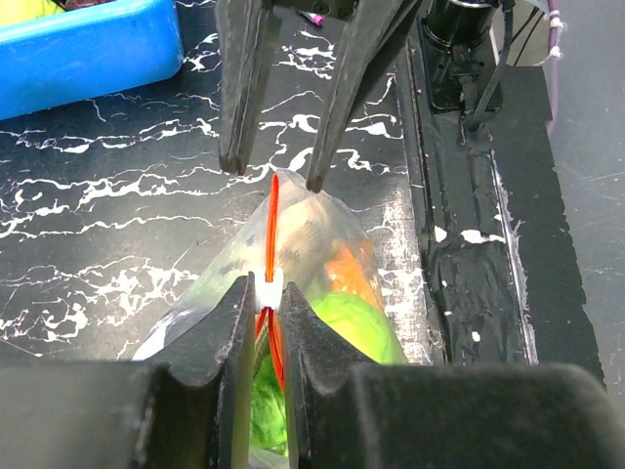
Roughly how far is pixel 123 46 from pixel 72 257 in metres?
0.204

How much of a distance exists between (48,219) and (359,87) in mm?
389

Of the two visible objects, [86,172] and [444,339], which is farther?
[86,172]

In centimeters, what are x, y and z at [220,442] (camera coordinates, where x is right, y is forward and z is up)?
(-1.5, 6.5, -3.3)

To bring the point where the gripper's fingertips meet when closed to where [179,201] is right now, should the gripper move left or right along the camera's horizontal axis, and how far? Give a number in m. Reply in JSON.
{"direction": "left", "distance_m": 0.116}

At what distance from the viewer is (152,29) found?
0.365 metres

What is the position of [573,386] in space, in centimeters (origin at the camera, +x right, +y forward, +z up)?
(2.0, 3.4, -1.2)

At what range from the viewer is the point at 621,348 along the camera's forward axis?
0.367 metres

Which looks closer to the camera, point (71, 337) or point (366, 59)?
point (366, 59)

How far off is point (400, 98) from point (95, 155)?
323 millimetres

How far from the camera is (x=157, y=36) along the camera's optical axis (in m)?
0.377

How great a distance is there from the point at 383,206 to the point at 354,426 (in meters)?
0.378

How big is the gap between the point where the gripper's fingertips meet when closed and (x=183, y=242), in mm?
270

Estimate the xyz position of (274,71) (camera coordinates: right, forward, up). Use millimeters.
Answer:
(-41, 453, 175)

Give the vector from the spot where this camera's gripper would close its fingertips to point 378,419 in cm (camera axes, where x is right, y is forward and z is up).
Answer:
(2.1, -11.7, 0.6)

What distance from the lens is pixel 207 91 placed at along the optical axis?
0.447m

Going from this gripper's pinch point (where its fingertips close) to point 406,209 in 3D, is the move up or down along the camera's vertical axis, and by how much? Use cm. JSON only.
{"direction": "up", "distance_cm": 4.3}

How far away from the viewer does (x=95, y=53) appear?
0.368 m

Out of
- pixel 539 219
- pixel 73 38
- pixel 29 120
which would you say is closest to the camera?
pixel 73 38

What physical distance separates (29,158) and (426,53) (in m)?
0.434

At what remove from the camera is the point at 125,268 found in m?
0.387

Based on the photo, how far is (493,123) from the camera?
43.1 centimetres

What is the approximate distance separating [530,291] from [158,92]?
16.33 inches

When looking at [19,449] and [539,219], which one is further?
[539,219]

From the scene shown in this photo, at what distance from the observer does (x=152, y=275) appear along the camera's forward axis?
1.264ft

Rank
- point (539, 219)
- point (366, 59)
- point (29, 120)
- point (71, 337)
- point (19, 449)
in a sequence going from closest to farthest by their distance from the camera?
point (19, 449) → point (366, 59) → point (71, 337) → point (539, 219) → point (29, 120)

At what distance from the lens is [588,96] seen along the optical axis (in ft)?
1.448
